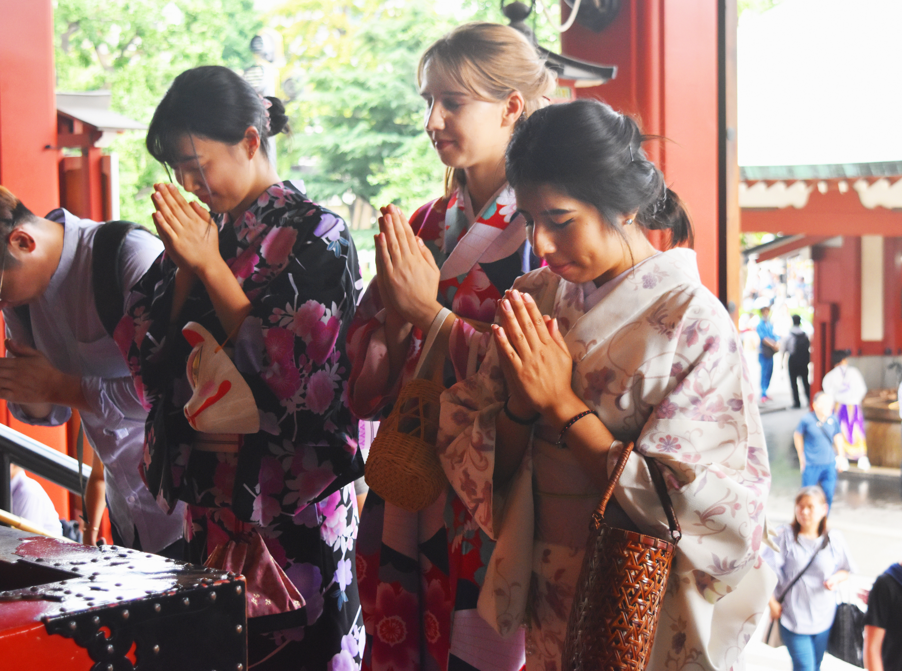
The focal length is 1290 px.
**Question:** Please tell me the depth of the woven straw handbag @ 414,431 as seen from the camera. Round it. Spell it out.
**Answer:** One hundred ninety-five centimetres

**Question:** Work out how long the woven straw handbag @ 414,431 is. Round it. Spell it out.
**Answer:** Thirty centimetres

